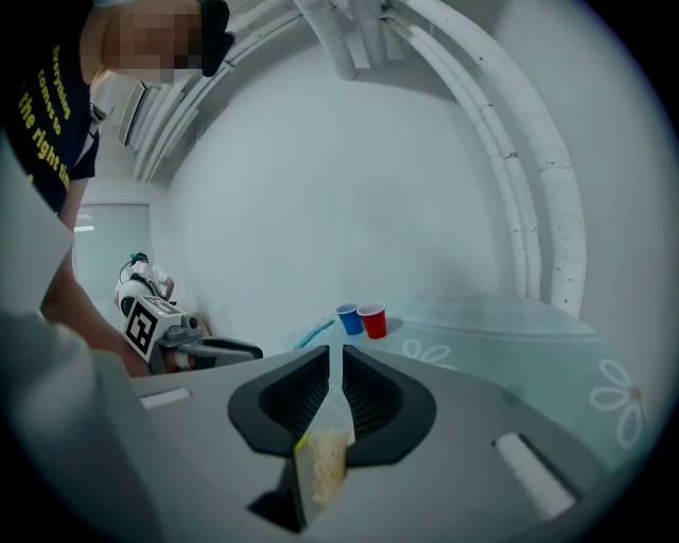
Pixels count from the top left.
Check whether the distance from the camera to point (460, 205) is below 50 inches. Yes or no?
yes
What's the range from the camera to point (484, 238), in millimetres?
585
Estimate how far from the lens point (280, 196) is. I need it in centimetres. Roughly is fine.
90
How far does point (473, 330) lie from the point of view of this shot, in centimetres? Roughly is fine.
27
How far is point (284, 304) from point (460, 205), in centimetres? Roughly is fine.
114
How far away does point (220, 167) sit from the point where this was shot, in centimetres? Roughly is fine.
105
